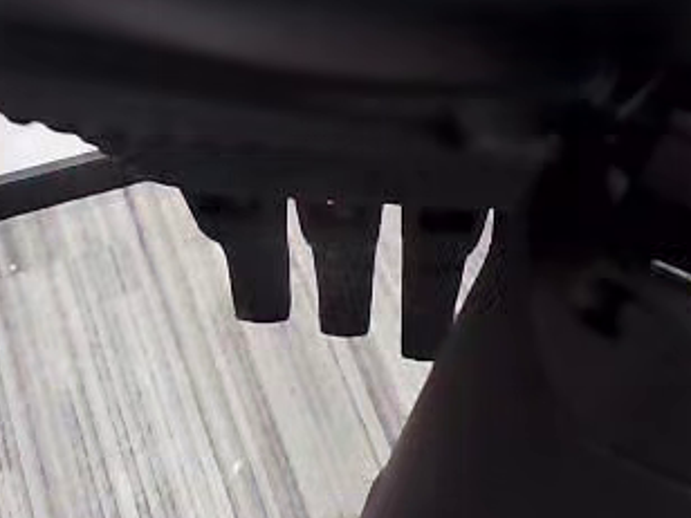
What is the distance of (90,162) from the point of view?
0.76 metres

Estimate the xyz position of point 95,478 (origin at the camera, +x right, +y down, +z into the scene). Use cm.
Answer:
(-22.7, 20.3, 63.1)

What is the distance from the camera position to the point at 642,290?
0.06m

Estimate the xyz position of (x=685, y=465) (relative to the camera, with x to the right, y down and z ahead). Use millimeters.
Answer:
(34, 20, 62)

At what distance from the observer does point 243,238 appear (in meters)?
0.12

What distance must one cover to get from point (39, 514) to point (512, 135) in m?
0.67

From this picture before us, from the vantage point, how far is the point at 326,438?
0.62 metres

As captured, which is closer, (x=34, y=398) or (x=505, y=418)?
(x=505, y=418)

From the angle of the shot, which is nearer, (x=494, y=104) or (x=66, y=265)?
(x=494, y=104)

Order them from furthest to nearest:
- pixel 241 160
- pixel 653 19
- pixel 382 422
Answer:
1. pixel 382 422
2. pixel 241 160
3. pixel 653 19

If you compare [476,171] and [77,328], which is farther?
[77,328]

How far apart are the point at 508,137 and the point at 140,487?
634 mm

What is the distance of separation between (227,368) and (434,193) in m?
0.62

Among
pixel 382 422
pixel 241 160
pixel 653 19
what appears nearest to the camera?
pixel 653 19

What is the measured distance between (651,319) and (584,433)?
0.01 m

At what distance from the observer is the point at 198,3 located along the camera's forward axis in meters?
0.05

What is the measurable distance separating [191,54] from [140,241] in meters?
0.72

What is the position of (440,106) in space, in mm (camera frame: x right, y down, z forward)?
(8, -12, 58)

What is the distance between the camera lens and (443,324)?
0.13m

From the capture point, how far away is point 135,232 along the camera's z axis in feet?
2.47

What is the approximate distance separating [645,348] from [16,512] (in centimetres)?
68.5

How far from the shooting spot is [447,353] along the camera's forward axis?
3.29 inches

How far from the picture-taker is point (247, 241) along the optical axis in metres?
0.12
